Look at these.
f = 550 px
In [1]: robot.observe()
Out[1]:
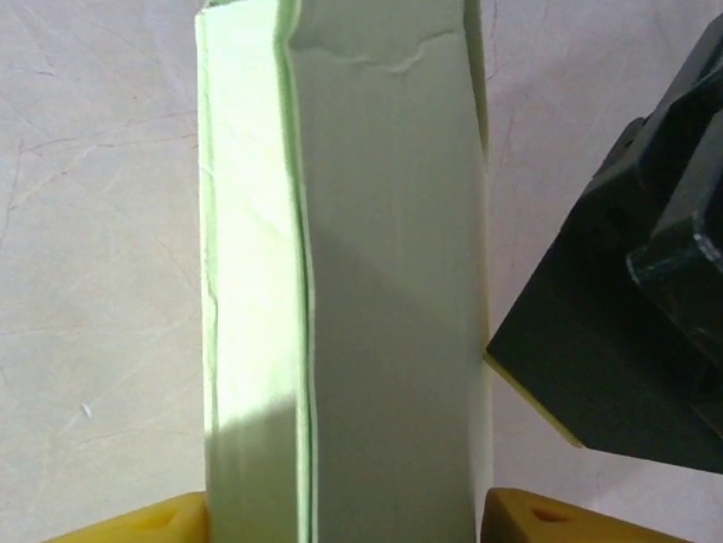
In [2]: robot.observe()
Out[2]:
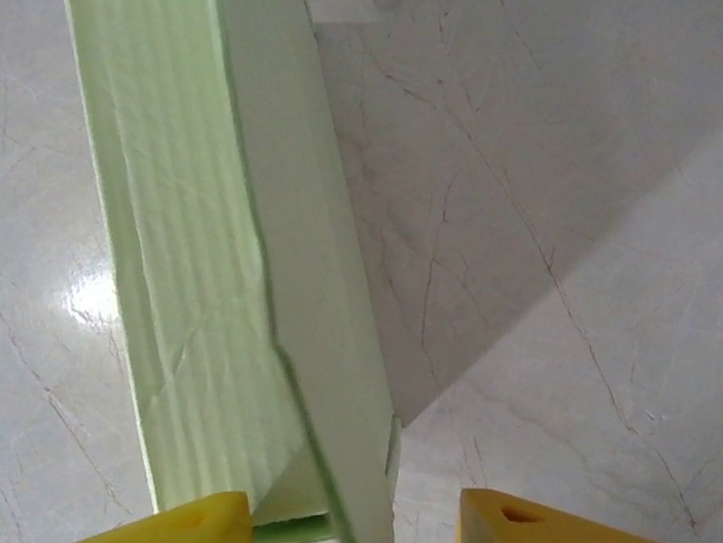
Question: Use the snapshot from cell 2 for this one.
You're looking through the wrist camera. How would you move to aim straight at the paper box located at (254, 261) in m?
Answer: left 0.017 m, up 0.039 m

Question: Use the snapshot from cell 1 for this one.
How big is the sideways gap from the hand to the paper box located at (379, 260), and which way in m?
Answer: right 0.004 m

